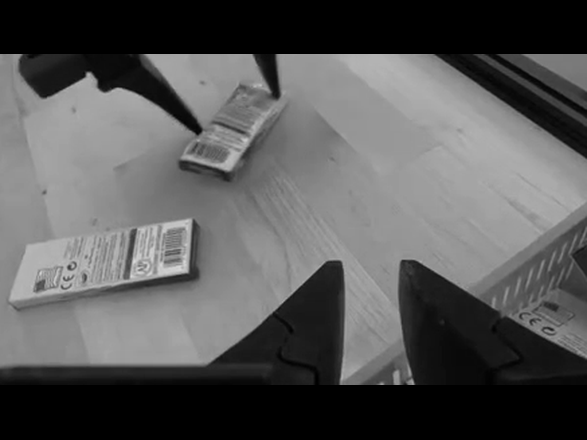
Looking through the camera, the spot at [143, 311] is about 0.235 m away.
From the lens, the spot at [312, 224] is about 0.253 m away.
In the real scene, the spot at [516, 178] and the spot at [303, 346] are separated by 0.235 m, point to point.
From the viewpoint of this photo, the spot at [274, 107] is 0.304 m away.
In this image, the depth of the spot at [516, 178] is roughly 0.252 m.
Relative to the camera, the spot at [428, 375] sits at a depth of 0.083 m.
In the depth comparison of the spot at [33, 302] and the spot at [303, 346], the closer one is the spot at [303, 346].
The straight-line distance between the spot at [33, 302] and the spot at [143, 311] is 0.060 m.
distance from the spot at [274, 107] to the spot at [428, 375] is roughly 0.250 m
